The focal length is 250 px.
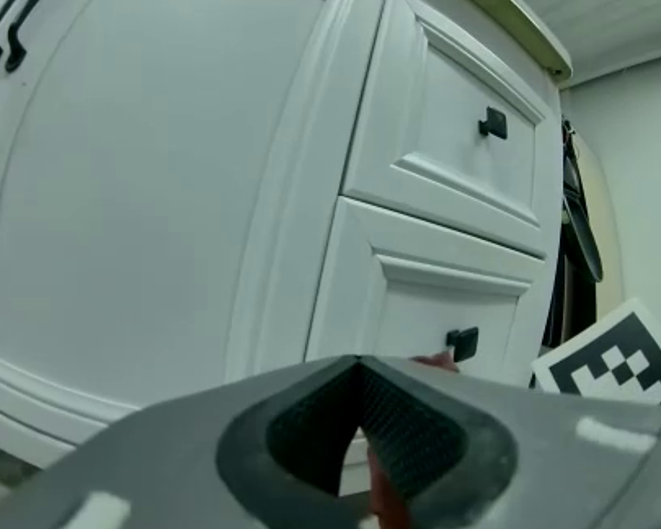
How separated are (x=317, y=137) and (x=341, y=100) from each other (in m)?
0.036

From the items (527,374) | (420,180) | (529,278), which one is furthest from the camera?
(527,374)

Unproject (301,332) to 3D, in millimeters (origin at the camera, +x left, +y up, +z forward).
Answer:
(20, -45, 164)

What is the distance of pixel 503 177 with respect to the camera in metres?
0.217

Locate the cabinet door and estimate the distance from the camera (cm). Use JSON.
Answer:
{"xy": [139, 172], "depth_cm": 12.3}

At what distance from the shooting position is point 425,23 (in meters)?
0.158

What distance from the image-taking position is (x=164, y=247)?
0.441 ft

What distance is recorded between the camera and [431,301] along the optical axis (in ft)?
0.653

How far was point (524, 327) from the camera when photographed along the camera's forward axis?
255 millimetres

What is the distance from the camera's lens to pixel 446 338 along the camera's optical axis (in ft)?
0.689

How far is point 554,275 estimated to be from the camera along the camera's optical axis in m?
0.269

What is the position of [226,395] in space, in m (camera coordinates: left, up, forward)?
(0.035, -0.045, 0.077)

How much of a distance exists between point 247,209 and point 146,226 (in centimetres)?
6.3

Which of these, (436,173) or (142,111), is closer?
(142,111)

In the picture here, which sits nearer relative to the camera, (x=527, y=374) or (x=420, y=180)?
(x=420, y=180)

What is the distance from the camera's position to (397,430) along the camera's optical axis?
0.275 ft

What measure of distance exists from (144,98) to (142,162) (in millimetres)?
44

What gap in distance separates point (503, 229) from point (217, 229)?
0.257 m
